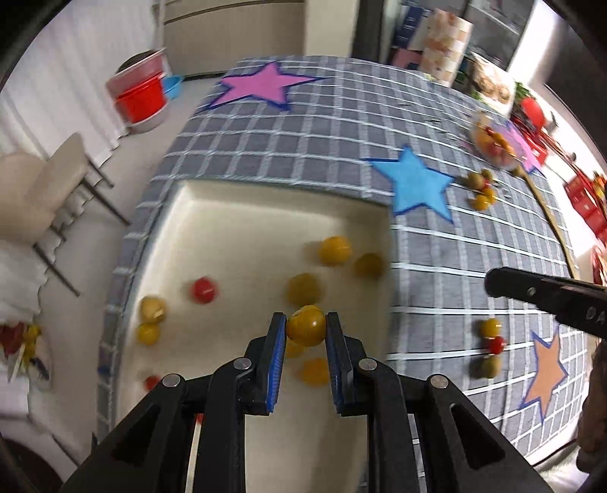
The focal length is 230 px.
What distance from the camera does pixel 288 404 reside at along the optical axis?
16.0 centimetres

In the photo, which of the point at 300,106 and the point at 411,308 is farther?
the point at 300,106

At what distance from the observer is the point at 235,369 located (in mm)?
75

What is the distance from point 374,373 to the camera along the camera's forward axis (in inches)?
2.83

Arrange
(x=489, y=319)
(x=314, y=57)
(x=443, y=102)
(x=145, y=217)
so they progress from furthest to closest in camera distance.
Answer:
1. (x=314, y=57)
2. (x=443, y=102)
3. (x=145, y=217)
4. (x=489, y=319)

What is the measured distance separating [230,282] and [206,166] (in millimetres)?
156

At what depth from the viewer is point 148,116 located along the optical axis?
100.8 cm

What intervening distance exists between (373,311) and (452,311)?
8.7 cm

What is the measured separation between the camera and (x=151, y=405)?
5.1 cm

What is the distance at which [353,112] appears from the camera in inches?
12.05

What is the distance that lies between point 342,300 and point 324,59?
1.714ft

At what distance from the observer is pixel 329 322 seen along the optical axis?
0.355ft

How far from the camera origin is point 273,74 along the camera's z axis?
360 mm

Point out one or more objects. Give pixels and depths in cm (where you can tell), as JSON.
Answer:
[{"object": "yellow fruit", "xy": [305, 325], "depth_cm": 11.1}, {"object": "tray", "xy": [235, 212], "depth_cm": 22.7}, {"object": "red bucket", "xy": [139, 96], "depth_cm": 85.9}, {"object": "pale glossy floor", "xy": [95, 242]}, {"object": "grey checked cloth", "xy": [341, 125], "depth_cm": 28.9}, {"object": "beige chair", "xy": [41, 189]}]

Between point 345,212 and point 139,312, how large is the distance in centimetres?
21.2

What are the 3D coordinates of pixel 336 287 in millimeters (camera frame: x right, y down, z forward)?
(26, 25, 200)

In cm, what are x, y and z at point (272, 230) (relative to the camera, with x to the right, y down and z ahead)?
(-3.2, -2.7, 22.0)

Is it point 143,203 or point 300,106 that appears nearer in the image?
point 143,203
